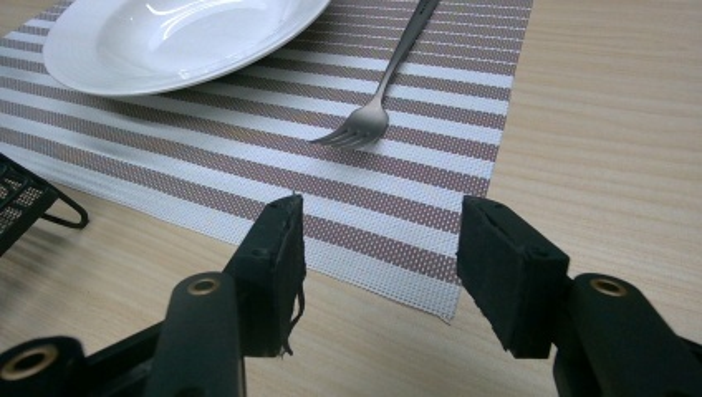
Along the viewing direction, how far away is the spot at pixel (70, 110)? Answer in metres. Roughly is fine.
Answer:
0.26m
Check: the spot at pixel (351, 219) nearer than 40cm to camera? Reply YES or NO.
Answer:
YES
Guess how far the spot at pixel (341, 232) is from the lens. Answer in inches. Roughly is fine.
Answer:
7in
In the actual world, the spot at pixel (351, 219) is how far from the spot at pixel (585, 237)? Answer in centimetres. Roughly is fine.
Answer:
10cm
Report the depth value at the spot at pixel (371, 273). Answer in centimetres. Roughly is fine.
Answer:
15cm
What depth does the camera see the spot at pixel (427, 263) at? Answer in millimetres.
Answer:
154mm
